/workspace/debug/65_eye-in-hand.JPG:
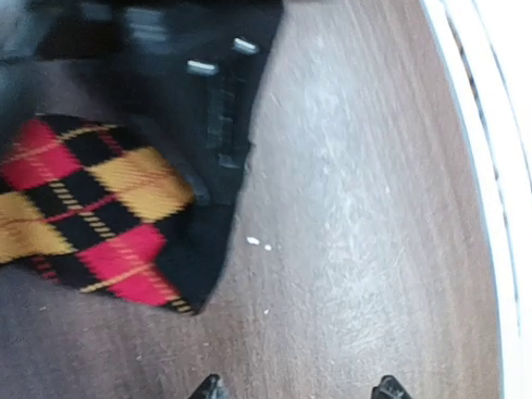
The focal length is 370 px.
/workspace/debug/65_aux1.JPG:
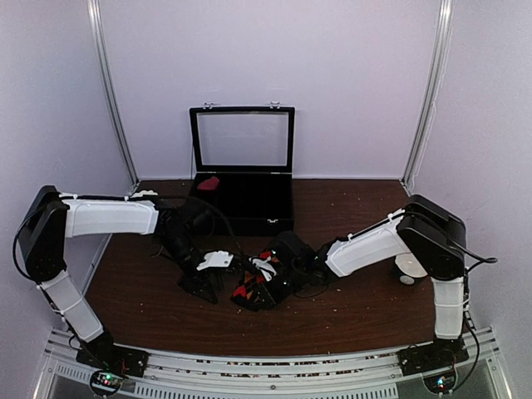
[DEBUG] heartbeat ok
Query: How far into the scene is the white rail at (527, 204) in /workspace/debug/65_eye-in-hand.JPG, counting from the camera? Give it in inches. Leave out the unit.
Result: 7.2
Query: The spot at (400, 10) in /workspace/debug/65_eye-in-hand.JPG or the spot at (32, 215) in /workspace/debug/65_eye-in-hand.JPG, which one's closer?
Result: spot at (32, 215) in /workspace/debug/65_eye-in-hand.JPG
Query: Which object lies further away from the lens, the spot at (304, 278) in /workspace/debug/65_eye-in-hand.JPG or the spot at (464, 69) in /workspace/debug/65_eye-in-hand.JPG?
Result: spot at (464, 69) in /workspace/debug/65_eye-in-hand.JPG
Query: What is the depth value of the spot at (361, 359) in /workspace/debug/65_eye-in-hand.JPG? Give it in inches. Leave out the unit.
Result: 6.3
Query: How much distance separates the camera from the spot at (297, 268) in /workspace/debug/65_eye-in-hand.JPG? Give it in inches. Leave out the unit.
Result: 6.4
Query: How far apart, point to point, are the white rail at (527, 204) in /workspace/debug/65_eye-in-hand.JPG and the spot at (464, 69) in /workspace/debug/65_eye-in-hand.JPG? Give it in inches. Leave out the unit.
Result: 3.6
